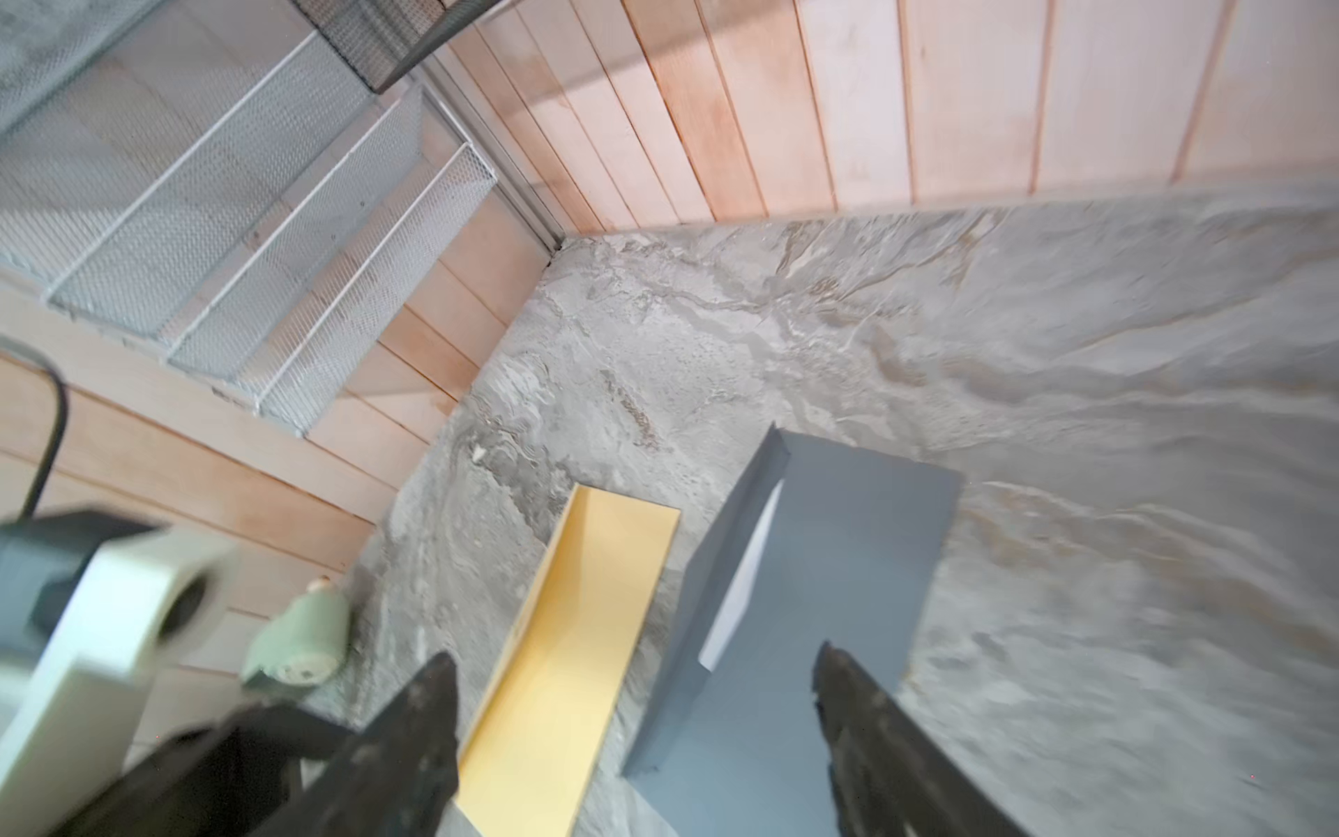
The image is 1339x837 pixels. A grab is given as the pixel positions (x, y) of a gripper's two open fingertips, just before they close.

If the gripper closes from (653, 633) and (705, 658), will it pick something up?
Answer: No

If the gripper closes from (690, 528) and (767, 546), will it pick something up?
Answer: Yes

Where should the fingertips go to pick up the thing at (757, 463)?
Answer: [[686, 560], [739, 579]]

